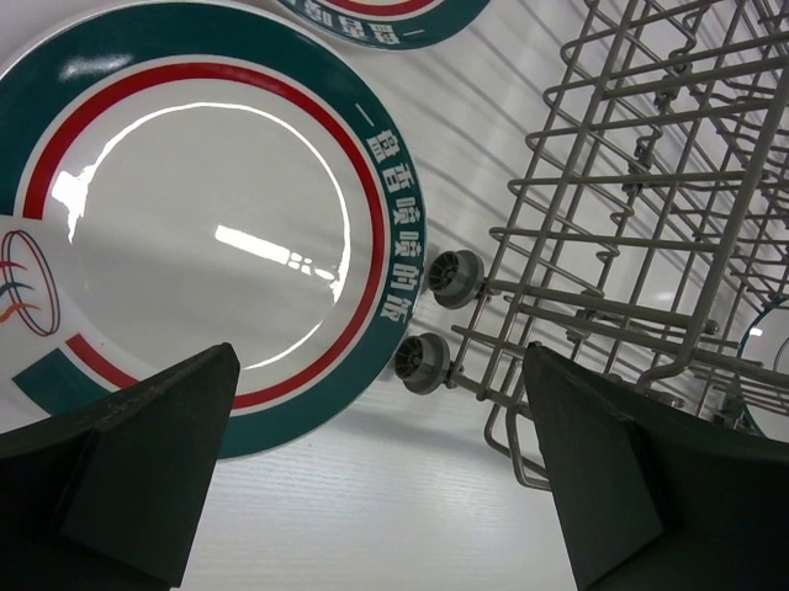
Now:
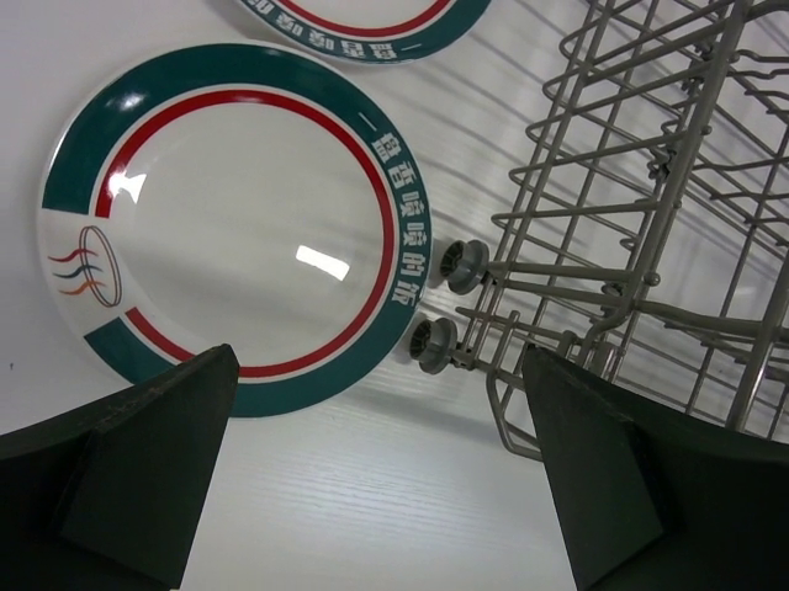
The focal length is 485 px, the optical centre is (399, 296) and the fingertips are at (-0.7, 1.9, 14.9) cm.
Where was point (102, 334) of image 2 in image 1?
[37, 373]
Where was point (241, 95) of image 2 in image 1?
[216, 70]
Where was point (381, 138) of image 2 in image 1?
[378, 135]
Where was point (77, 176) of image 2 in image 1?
out of view
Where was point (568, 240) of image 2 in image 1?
[557, 254]
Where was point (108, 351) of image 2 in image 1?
[45, 395]
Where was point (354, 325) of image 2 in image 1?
[339, 344]
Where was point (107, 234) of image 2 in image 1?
[39, 241]
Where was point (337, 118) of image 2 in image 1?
[328, 107]
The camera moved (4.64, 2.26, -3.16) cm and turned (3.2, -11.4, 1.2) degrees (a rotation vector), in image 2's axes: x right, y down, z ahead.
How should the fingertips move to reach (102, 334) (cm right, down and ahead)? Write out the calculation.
Match in image 1: (37, 373)
Lens distortion: small
With the camera's turn undone = (37, 373) rotated by (-3.2, 11.4, -1.2) degrees = (168, 397)
Disparity in x = 168 - 102 = 66 px
Pixels from centre = 168 - 399 = -231 px
Depth = (focal length × move right - pixels from centre × move ahead) / disparity = (485 × 4.64 - (-231) × (-3.16)) / 66 = (2250.4 - 729.96) / 66 = 1520.44 / 66 = 23.0 cm
Right of the camera = (x - centre x) × depth / focal length = (102 - 399) × 23.0 / 485 = -14.1 cm
Down from the camera = (y - centre y) × depth / focal length = (334 - 296) × 23.0 / 485 = 1.8 cm
From the fingertips = (right, down, depth) - fingertips = (-14.1, 1.8, 23.0) - (-0.7, 1.9, 14.9) = (-13.4, -0.1, 8.1) cm
Between the fingers? no
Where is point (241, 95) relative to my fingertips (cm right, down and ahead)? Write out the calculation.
Match in image 1: (216, 70)
Lens distortion: small
With the camera's turn undone = (216, 70) rotated by (-3.2, 11.4, -1.2) degrees = (319, 116)
Disparity in x = 319 - 241 = 78 px
Pixels from centre = 319 - 399 = -80 px
Depth = (focal length × move right - pixels from centre × move ahead) / disparity = (485 × 4.64 - (-80) × (-3.16)) / 78 = (2250.4 - 252.8) / 78 = 1997.6 / 78 = 25.6 cm
Right of the camera = (x - centre x) × depth / focal length = (241 - 399) × 25.6 / 485 = -8.3 cm
Down from the camera = (y - centre y) × depth / focal length = (95 - 296) × 25.6 / 485 = -10.6 cm
From the fingertips = (right, down, depth) - fingertips = (-8.3, -10.6, 25.6) - (-0.7, 1.9, 14.9) = (-7.6, -12.5, 10.7) cm
Between the fingers? no
